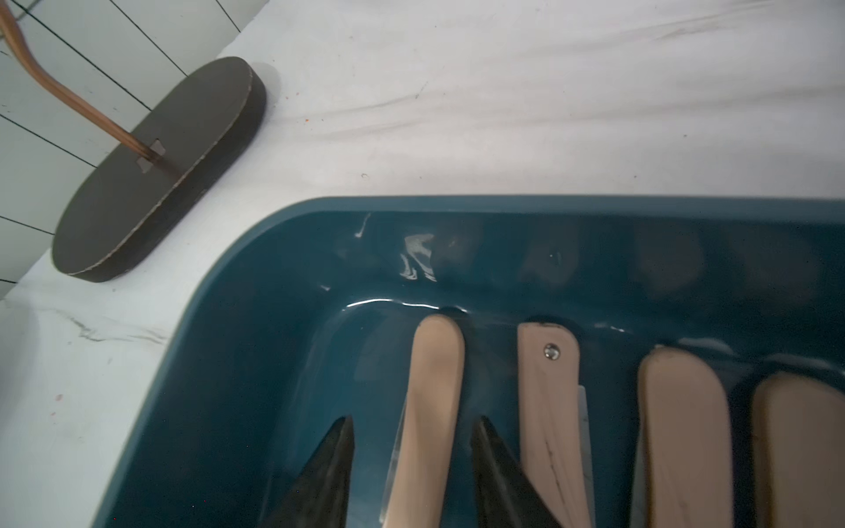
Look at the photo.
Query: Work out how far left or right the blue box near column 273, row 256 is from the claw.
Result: Left: 5.4 centimetres
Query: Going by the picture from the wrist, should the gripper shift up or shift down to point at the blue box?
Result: Up
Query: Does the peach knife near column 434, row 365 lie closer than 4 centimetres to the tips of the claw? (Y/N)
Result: Y
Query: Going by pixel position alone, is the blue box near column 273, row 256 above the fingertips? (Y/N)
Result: Y
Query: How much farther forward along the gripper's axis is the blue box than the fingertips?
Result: 4.1 centimetres
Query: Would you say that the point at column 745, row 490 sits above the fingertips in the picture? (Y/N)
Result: N
